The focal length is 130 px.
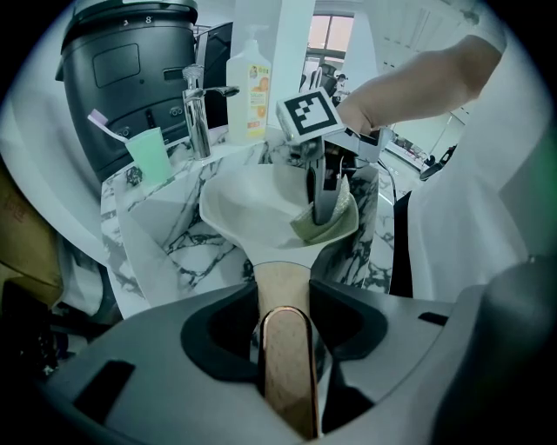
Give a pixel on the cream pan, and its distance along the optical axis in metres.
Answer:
(253,204), 0.344 metres

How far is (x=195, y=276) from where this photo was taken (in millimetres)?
229

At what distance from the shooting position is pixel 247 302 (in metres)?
0.075

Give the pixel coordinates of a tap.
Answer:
(199,104)

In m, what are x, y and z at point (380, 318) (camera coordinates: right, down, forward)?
(0.041, 0.040, 0.038)

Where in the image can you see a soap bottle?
[247,82]

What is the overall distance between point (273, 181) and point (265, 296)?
338 millimetres

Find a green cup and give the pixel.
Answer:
[147,155]

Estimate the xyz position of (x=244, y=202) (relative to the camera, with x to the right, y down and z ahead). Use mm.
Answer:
(-92, -47, 336)

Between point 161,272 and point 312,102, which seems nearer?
point 312,102

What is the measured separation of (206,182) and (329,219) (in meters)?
0.257

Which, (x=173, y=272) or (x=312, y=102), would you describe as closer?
(x=312, y=102)

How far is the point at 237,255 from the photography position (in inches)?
10.56

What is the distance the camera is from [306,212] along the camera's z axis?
0.204 meters

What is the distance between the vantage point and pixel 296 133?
13.8 centimetres

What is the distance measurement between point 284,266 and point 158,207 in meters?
0.265

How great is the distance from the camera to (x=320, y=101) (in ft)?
0.412

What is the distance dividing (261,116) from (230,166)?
0.162 m

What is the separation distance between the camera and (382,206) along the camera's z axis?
0.544 ft

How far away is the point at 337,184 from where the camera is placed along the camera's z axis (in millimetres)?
173

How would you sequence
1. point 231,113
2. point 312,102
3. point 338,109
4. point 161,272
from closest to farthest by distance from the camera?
1. point 312,102
2. point 338,109
3. point 161,272
4. point 231,113
